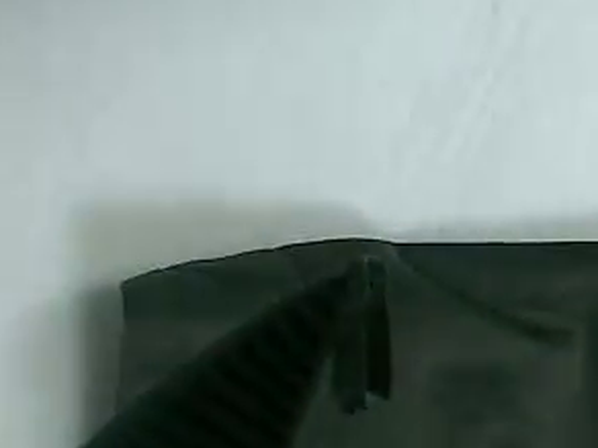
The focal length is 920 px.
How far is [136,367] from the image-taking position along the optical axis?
0.210m

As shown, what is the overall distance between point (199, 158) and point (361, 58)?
5.1 cm

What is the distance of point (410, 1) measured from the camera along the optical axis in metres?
0.250

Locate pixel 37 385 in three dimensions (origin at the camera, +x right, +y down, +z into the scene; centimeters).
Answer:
(-6.1, 3.8, 23.7)

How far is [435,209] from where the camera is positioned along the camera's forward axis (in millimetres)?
252

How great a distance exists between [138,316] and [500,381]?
0.300ft

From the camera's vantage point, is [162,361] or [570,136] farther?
[570,136]

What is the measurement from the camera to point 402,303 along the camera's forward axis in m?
0.227

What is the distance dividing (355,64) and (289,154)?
30 mm

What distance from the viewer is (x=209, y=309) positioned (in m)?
0.212

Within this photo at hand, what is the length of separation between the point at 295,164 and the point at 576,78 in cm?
8.6

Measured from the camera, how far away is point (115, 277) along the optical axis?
24.0 centimetres

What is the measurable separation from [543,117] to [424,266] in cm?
5.9

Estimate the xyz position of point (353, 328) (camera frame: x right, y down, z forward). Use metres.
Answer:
(0.007, 0.014, 0.122)

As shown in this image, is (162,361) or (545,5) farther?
(545,5)

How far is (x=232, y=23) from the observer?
24.3cm

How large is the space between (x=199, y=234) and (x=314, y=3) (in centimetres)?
6.8

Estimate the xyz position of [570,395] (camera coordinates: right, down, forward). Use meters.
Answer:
(0.072, 0.046, 0.243)

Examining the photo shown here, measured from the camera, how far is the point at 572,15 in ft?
0.845

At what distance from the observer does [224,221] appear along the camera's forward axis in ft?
0.798
